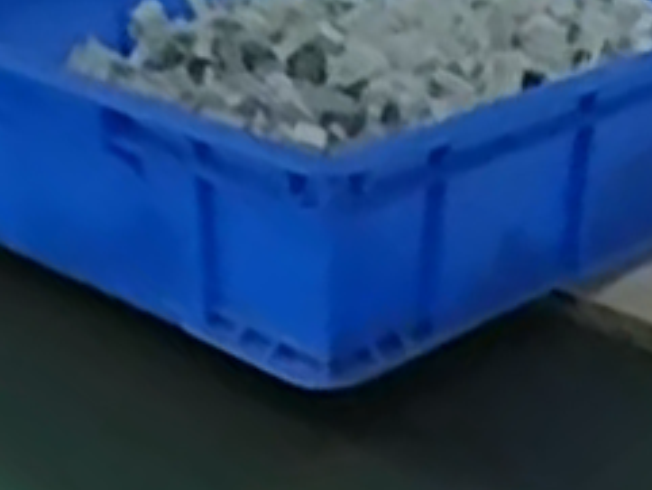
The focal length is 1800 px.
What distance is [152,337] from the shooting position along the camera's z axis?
108.9cm

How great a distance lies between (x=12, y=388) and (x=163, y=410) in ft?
0.303

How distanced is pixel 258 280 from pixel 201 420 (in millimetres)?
276

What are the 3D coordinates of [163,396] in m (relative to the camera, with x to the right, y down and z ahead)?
(-0.099, 0.092, 1.108)

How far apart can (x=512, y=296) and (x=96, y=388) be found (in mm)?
283

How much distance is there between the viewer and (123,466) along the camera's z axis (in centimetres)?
111.9

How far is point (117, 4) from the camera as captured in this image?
1160 millimetres

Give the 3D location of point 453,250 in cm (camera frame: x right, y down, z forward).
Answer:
(6.3, 0.3, 89.0)

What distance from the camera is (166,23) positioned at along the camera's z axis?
116.9 centimetres

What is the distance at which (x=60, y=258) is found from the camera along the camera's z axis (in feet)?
3.232

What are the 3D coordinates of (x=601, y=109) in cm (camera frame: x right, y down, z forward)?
(14.5, -7.1, 94.4)

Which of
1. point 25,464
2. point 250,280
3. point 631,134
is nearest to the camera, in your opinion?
point 250,280

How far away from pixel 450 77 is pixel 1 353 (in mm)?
307

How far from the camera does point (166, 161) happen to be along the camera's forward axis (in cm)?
87.2

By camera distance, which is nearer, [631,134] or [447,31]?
[631,134]

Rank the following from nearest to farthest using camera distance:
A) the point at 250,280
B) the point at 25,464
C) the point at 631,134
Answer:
the point at 250,280 < the point at 631,134 < the point at 25,464

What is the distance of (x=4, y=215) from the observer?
101.6 centimetres

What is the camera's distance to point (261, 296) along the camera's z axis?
85.8 cm

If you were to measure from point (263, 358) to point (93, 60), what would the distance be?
35.1cm

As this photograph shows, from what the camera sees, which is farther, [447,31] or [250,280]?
[447,31]

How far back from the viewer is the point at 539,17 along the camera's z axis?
42.53 inches

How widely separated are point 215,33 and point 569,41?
0.244 meters

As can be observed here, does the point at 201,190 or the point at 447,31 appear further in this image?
the point at 447,31
